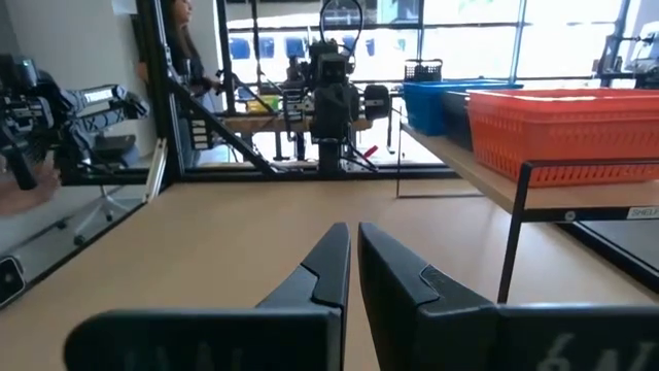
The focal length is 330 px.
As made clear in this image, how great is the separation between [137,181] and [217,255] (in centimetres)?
48.8

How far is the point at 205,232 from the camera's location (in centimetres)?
54.8

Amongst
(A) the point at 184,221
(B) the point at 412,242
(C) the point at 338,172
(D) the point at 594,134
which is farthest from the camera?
(C) the point at 338,172

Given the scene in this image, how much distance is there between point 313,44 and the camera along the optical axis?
24.28 inches

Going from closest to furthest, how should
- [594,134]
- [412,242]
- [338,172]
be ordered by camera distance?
[594,134]
[412,242]
[338,172]

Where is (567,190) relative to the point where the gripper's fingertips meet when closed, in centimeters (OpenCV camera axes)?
(17.4, -1.5, 14.7)

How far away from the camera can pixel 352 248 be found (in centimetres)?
48.9

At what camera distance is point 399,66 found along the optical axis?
3.826 metres

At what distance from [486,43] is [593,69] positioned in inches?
50.45

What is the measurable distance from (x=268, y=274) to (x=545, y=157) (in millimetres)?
328

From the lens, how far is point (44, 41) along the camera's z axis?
284.4 centimetres

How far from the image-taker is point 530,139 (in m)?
0.245

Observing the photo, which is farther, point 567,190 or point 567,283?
point 567,283

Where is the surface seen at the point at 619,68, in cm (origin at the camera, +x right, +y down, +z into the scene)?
(329.8, -133.2, 376.0)

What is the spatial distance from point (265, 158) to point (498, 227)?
20.75 inches

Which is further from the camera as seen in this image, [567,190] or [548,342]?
[567,190]

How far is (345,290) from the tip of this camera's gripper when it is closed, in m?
0.044

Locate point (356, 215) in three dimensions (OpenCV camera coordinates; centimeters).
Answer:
(5.0, 5.3, 60.2)

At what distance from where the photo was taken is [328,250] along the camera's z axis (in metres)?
0.082

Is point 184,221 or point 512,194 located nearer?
point 512,194

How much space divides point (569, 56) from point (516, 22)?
2.401ft

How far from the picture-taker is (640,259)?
409mm

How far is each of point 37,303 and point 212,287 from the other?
0.635 ft

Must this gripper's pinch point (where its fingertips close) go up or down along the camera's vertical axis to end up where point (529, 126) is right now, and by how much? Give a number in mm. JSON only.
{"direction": "up", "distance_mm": 62}

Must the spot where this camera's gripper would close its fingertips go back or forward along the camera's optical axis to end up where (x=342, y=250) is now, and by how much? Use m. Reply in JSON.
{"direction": "back", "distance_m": 0.027}

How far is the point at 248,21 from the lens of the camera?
3.500 m

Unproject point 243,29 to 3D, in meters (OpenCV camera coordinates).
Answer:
(-0.899, -1.653, 3.521)
